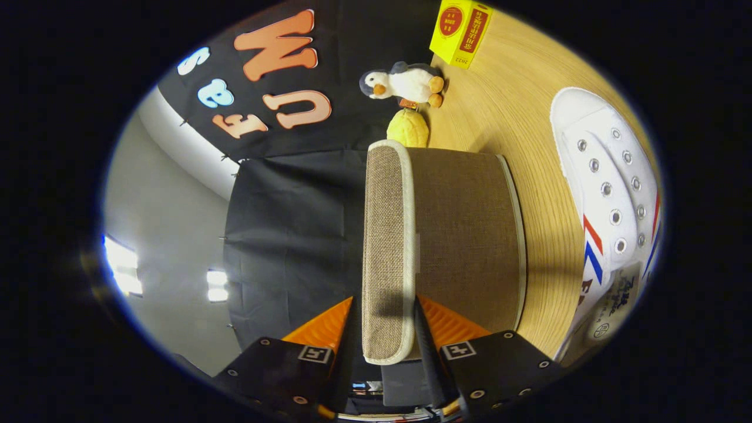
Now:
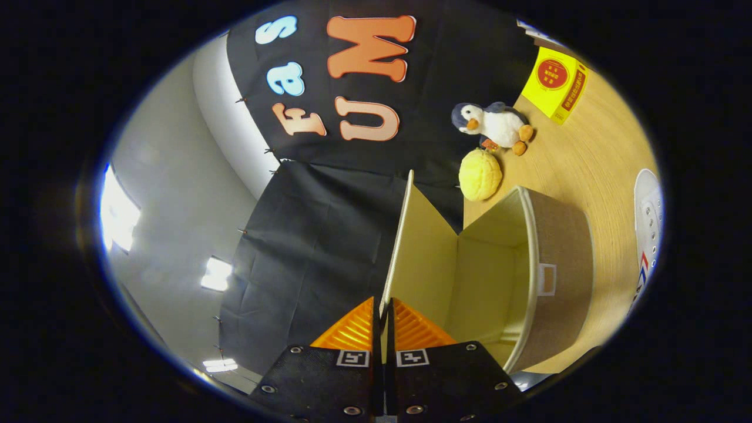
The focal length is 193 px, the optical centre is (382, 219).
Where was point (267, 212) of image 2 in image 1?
[239, 213]
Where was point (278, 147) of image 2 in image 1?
[231, 152]
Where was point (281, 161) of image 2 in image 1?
[239, 162]
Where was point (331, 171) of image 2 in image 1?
[284, 160]
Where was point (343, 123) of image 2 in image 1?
[279, 116]
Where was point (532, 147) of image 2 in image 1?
[447, 97]
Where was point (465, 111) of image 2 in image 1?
[369, 79]
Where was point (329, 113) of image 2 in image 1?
[263, 111]
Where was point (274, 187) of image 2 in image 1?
[239, 188]
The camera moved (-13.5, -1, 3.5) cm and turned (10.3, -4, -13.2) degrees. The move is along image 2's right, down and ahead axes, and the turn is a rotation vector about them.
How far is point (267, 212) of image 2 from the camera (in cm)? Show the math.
In image 1: (239, 213)
Lens distortion: too large to triangulate
Depth by eye ≈ 106.8 cm
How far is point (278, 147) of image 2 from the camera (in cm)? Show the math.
In image 1: (231, 152)
Lens distortion: too large to triangulate
Depth by eye ≈ 109.5 cm
